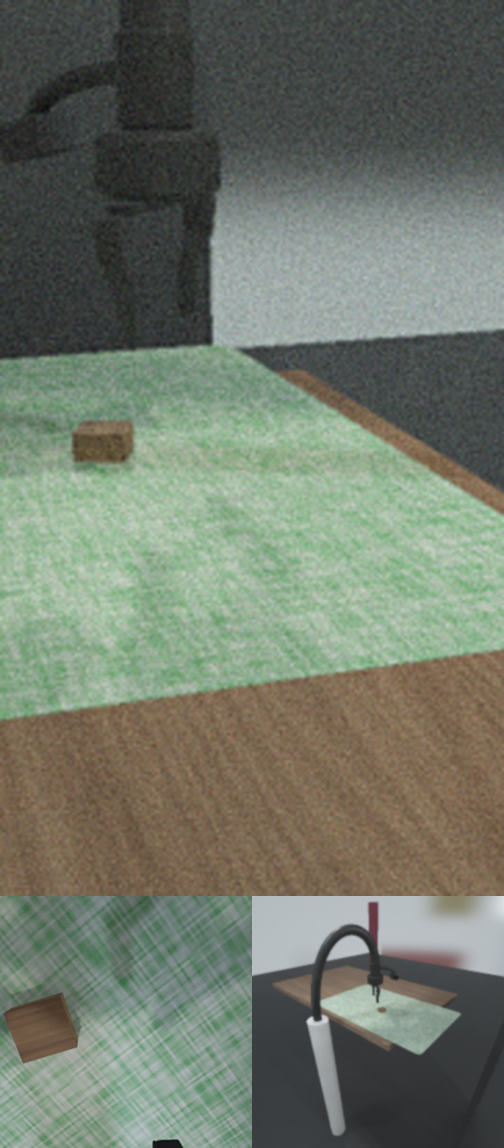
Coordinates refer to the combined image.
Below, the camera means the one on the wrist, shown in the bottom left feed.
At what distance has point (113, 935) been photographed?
165mm

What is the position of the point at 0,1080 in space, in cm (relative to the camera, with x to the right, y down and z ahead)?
(-8.3, 3.9, 17.7)

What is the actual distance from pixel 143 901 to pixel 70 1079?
0.119m

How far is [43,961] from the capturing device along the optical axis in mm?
163

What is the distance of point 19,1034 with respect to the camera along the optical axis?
0.154 meters

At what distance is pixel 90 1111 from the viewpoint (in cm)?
19.1

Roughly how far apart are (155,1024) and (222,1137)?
98 mm

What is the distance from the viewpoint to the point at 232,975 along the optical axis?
181 millimetres

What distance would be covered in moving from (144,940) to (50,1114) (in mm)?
129

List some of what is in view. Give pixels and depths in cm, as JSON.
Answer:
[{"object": "block", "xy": [42, 1028], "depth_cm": 15.5}]

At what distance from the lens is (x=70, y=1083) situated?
18.4cm

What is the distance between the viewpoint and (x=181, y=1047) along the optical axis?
0.188 meters

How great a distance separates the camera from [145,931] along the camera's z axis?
0.167 meters

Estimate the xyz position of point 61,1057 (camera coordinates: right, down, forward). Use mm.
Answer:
(-42, 23, 179)
